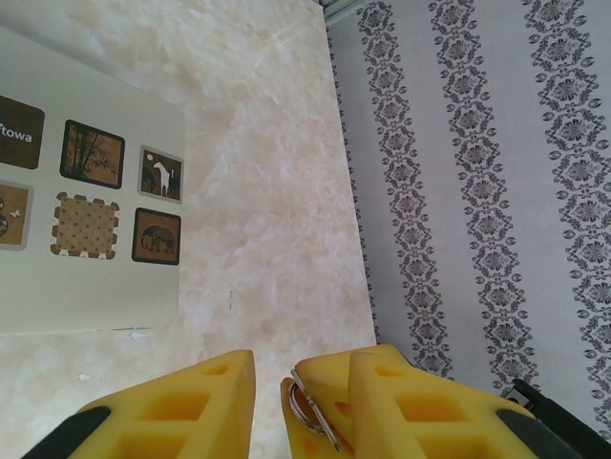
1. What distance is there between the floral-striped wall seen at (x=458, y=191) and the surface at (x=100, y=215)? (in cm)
Looks like 57.3 cm.
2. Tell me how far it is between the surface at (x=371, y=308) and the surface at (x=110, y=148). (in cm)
About 60.9 cm, straight-line.
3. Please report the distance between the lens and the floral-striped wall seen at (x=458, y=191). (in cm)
Somewhere near 64.6 cm.
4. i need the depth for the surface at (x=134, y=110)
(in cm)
27.8 cm.
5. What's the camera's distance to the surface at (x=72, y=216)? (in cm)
I'd say 23.4 cm.
